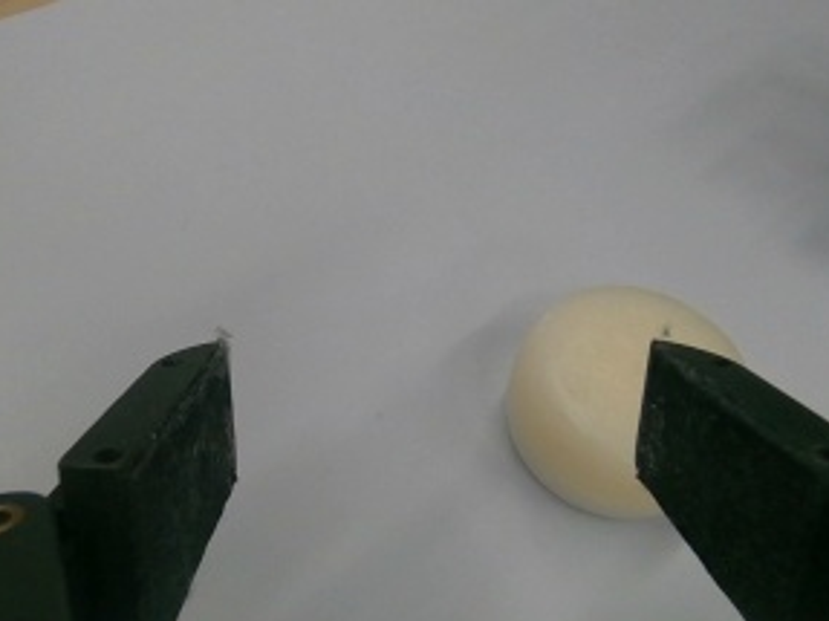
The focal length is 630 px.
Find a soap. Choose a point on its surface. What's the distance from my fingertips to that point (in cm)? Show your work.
Where the fingertips would meet: at (426, 388), depth ≈ 11.4 cm
Soap: at (573, 397), depth ≈ 16.8 cm
Forward = object depth − fingertip depth = 16.8 − 11.4 = 5.4 cm
Right of the fingertips ≈ 4.4 cm
Down from the fingertips ≈ 0.6 cm
Distance = √(forward² + right² + down²) = √(5.4² + 4.4² + 0.6²) = 7.0 cm
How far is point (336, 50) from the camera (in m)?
0.326
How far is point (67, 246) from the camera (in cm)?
23.8
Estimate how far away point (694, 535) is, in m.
0.088
